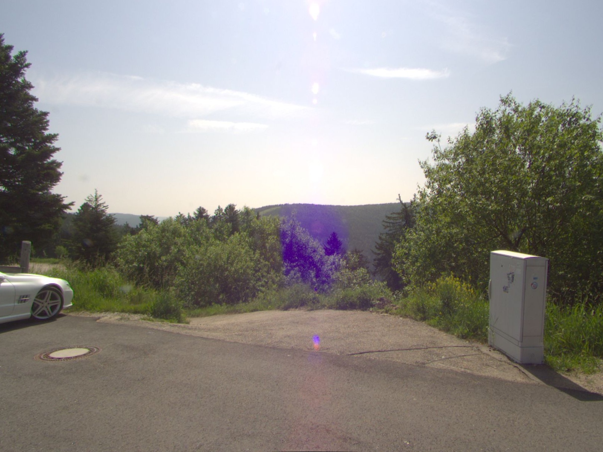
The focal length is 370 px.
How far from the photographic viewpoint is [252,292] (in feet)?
49.9

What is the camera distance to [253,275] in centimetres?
1653

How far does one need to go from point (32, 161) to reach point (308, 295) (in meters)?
15.3

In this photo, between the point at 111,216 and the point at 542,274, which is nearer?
the point at 542,274

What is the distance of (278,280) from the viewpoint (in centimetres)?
1595

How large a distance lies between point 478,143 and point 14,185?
1884 centimetres

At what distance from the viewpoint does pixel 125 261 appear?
79.8 ft

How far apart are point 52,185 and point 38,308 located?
46.0ft

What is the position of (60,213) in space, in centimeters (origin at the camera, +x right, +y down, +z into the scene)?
(-1242, -59, 1945)

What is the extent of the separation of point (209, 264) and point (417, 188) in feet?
27.8

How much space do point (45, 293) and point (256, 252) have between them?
11.2m

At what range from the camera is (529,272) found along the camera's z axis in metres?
4.47

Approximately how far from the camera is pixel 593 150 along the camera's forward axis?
376 inches

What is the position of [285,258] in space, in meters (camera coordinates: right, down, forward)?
(-0.75, 1.54, 18.35)

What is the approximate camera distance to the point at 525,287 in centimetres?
448

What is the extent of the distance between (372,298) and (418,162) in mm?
6844

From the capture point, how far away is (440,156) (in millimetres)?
10192

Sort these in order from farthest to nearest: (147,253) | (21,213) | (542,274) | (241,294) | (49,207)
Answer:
(147,253) > (49,207) > (21,213) > (241,294) > (542,274)

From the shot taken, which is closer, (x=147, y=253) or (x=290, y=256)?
(x=290, y=256)

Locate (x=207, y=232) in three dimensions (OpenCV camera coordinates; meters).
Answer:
(-5.77, 0.40, 23.09)

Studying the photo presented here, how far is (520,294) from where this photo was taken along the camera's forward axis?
4.58m

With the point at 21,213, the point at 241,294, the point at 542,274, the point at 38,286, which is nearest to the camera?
the point at 542,274
